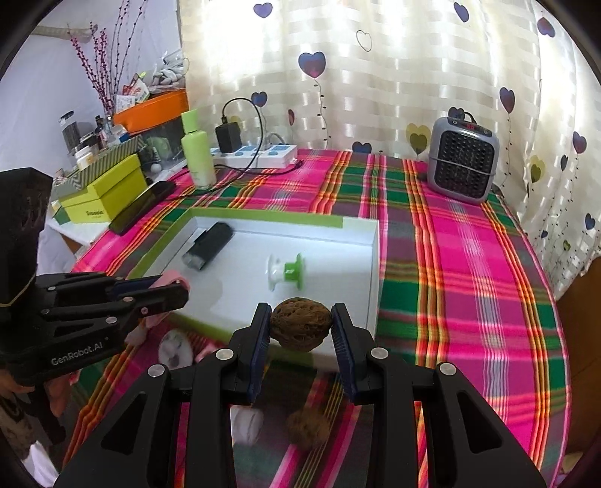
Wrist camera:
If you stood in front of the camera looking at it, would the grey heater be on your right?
no
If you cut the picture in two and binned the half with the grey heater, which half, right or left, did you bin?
right
